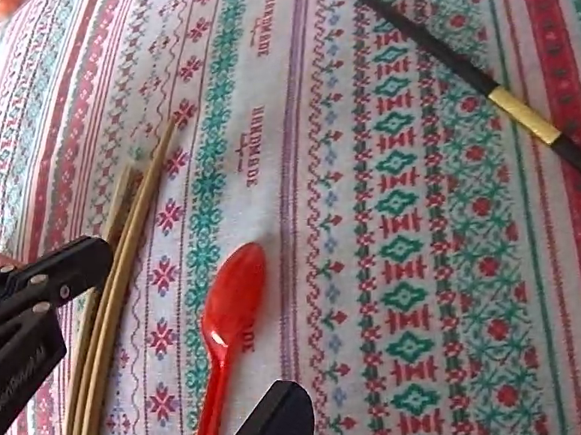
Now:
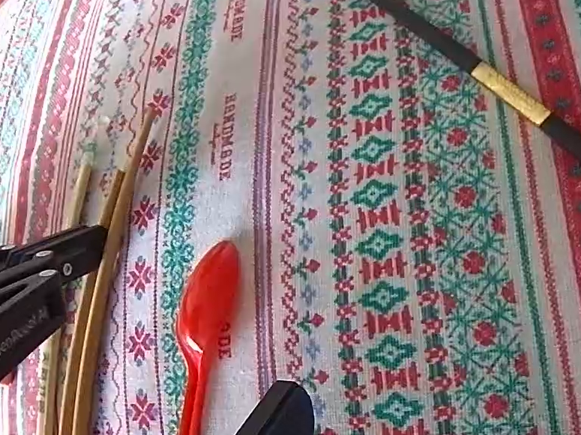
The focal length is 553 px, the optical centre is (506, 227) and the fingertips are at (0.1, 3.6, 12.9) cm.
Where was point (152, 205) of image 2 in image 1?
[177, 207]
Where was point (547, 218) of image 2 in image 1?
[556, 227]
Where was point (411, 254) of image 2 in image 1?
[430, 257]
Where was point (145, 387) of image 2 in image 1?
[165, 380]
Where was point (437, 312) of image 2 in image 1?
[454, 310]
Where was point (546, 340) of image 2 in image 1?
[555, 335]
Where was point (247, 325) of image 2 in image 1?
[272, 321]
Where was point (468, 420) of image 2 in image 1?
[481, 408]
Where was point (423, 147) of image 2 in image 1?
[443, 161]
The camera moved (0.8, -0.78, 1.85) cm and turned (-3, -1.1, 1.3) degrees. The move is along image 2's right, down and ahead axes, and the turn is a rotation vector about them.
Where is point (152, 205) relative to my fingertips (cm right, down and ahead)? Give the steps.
In image 1: (177, 207)
Lens distortion: too large to triangulate
Depth by eye ≈ 20.9 cm
Right of the camera ≈ -15.8 cm
Down from the camera ≈ -1.0 cm
From the fingertips = (right, down, depth) − fingertips = (-15.8, -1.0, 20.9) − (0.1, 3.6, 12.9) = (-15.9, -4.6, 8.0) cm
Between the fingers? no
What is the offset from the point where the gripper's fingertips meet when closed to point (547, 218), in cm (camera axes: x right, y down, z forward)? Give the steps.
In image 1: (556, 227)
Lens distortion: small
Without the rotation = (556, 227) rotated by (3, 1.1, -1.3) degrees = (566, 197)
Parallax in y = 197 − 218 = -21 px
Pixels from centre = 197 − 227 = -30 px
Depth = (focal length × move down − pixels from centre × move ahead) ÷ parallax = (553 × (-0.78) − (-30) × 1.85) ÷ (-21) = (-431.34 − (-55.5)) ÷ (-21) = -375.84 ÷ (-21) = 17.9 cm
Right of the camera = (x − centre x) × depth ÷ focal length = (547 − 506) × 17.9 ÷ 553 = 1.3 cm
Down from the camera = (y − centre y) × depth ÷ focal length = (218 − 227) × 17.9 ÷ 553 = -0.3 cm
From the fingertips = (right, down, depth) − fingertips = (1.3, -0.3, 17.9) − (0.1, 3.6, 12.9) = (1.2, -3.9, 5.0) cm
Between the fingers? no
